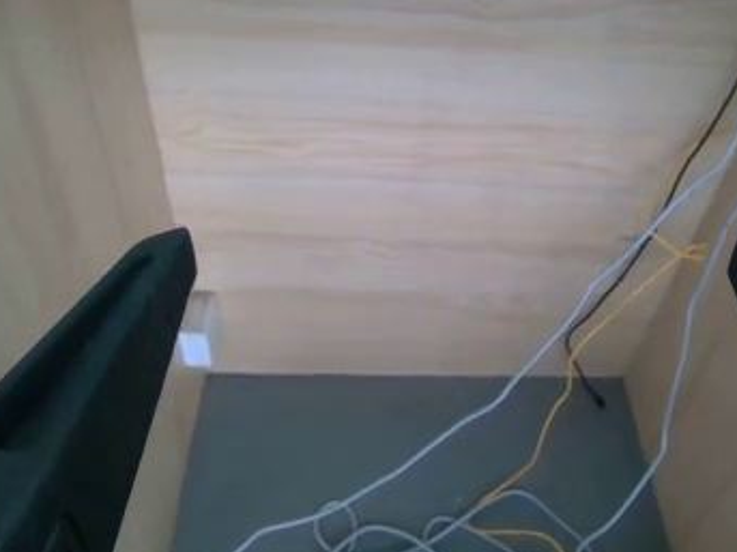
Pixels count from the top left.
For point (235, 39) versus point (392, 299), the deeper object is point (392, 299).
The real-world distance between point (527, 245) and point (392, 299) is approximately 22cm.
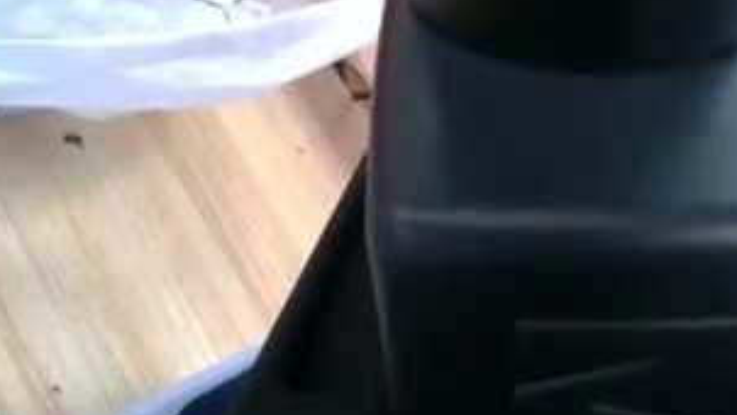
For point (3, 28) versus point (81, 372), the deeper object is point (81, 372).
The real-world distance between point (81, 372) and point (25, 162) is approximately 6cm.
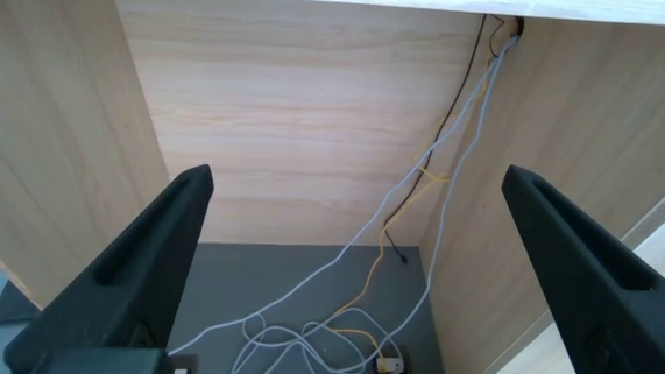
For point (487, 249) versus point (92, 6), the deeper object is point (487, 249).
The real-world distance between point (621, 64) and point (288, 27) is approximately 53cm.
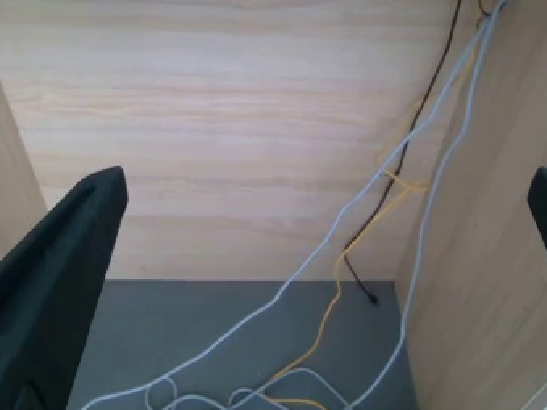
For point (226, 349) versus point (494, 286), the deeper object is point (226, 349).
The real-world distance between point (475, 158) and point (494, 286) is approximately 19cm.
